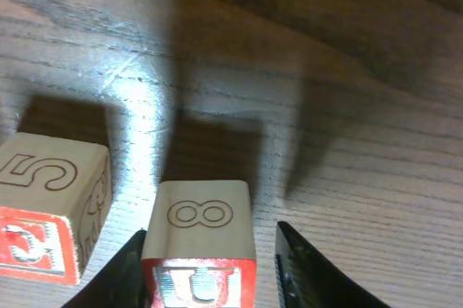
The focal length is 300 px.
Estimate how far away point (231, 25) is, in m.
0.07
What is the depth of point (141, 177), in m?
0.10
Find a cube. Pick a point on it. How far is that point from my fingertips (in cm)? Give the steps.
Where the fingertips would meet: pixel (203, 250), depth: about 9.5 cm
Cube: pixel (27, 207), depth: about 7.0 cm
Forward = object depth - fingertip depth = 7.0 - 9.5 = -2.5 cm
Right of the fingertips: about -4.1 cm
Down from the fingertips: about -1.9 cm
Straight-line distance = sqrt(forward^2 + right^2 + down^2) = sqrt((-2.5)^2 + (-4.1)^2 + (-1.9)^2) = 5.2 cm
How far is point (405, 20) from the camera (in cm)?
7.0
